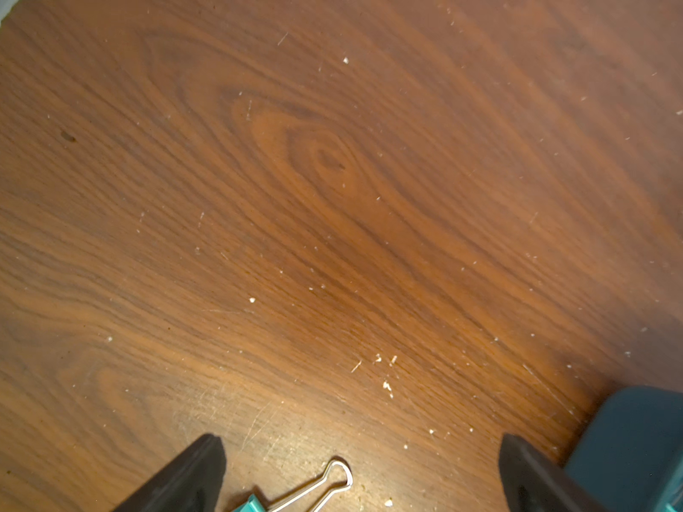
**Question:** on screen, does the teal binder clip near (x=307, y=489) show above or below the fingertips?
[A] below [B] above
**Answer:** [A]

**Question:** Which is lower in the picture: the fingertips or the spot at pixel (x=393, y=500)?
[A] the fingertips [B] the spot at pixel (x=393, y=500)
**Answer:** [B]

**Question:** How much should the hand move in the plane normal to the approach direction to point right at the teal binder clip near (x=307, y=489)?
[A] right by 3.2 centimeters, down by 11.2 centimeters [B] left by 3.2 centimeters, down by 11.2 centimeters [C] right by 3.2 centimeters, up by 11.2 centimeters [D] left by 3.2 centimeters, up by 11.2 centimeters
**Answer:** [B]

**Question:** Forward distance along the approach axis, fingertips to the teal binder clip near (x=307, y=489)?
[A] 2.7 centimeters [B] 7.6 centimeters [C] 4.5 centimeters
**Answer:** [C]

